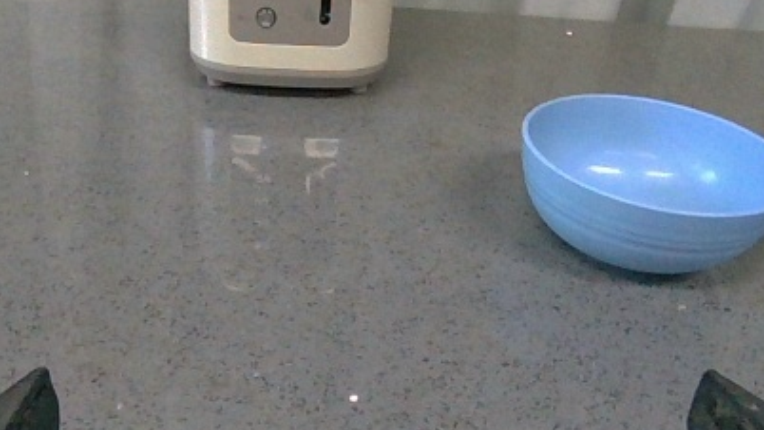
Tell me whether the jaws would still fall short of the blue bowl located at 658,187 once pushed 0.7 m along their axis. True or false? False
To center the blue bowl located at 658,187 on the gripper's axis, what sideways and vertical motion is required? Right 8.1 in and down 5.1 in
